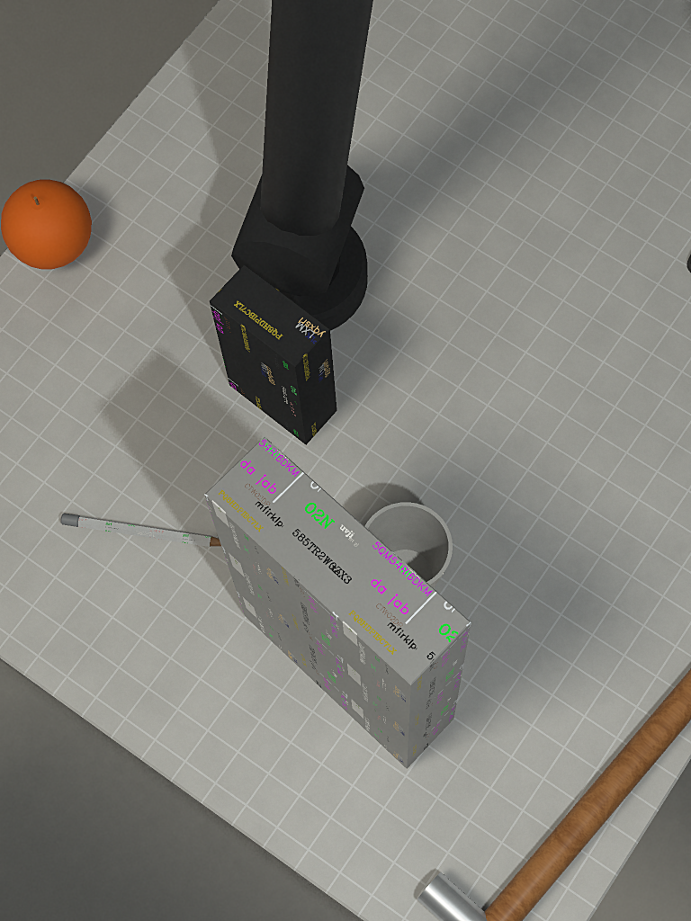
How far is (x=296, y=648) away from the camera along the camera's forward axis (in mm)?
1210

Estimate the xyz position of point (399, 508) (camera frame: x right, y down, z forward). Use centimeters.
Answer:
(4.1, 3.7, 123.5)

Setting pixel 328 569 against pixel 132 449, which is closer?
pixel 328 569

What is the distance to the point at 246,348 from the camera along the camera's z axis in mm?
1239

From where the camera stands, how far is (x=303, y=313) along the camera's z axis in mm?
1202

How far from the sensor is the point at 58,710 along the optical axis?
2.200 metres

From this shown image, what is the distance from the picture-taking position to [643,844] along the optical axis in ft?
6.945

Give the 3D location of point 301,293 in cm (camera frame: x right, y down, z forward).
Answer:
(-3.5, -13.5, 130.9)

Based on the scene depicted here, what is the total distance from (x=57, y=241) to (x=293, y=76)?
14.91 inches

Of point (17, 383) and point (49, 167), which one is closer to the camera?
point (17, 383)

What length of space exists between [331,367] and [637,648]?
32.7 cm

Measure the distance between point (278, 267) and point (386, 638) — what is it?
405mm

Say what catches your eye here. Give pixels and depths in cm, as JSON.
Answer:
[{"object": "pencil", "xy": [139, 530], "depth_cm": 130.8}]

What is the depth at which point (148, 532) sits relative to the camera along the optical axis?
1.307 metres

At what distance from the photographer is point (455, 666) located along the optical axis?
3.483 ft

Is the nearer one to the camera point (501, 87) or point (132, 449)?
point (132, 449)

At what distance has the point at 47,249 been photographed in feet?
4.431

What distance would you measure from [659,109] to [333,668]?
24.41 inches
